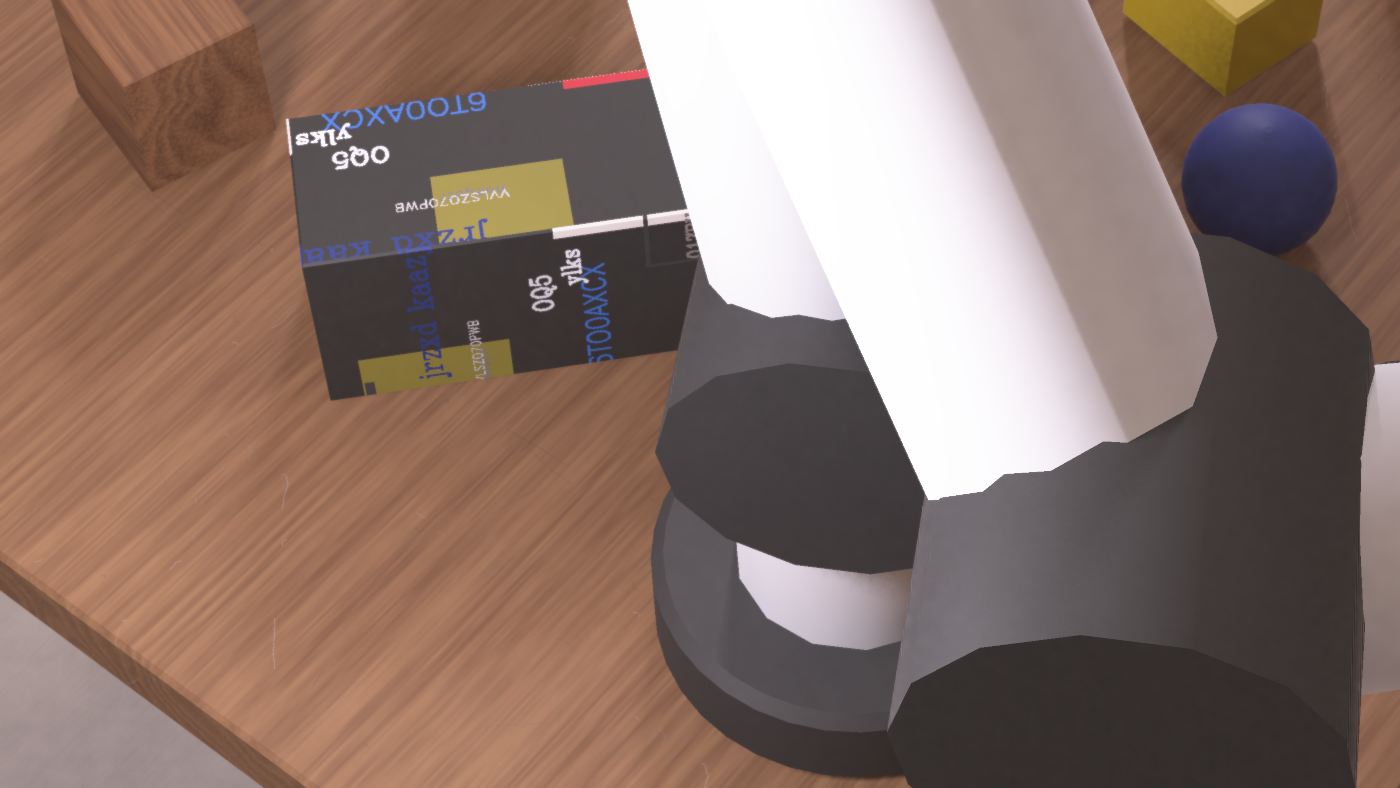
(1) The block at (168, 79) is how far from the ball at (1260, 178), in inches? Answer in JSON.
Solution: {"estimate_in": 14.6}
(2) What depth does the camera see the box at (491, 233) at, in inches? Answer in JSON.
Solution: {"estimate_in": 38.2}
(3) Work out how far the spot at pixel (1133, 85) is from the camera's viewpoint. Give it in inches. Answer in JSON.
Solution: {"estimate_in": 43.2}
